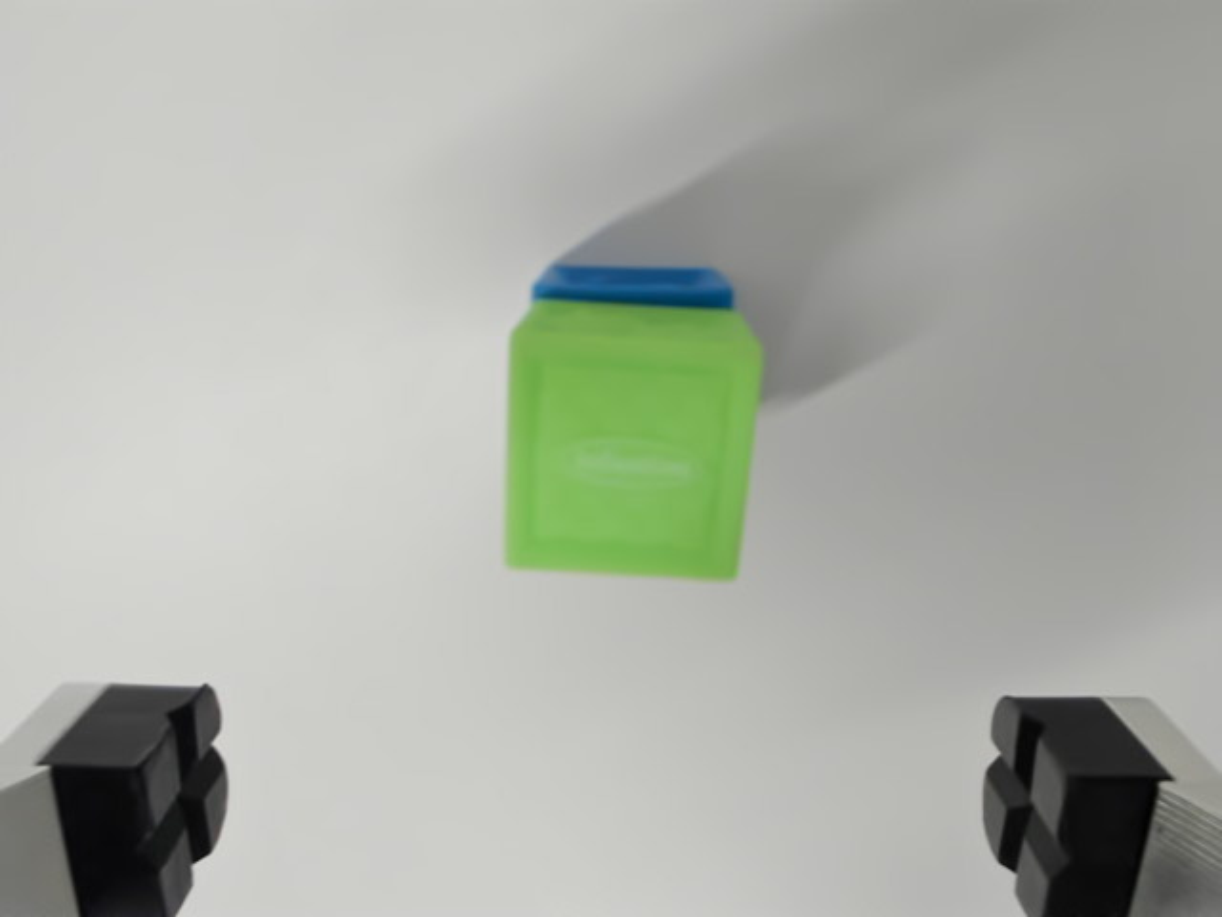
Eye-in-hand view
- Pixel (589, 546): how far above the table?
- 10.4 centimetres
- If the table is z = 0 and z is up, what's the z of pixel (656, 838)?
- 0.0 centimetres
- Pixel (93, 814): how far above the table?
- 23.0 centimetres
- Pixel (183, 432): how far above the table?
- 0.0 centimetres
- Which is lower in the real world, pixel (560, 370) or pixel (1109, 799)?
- Pixel (560, 370)
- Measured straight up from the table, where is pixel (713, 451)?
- 10.4 centimetres
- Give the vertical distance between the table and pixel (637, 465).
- 10.4 centimetres
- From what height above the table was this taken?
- 30.6 centimetres
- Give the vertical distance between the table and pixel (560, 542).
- 10.4 centimetres
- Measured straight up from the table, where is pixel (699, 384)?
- 10.4 centimetres
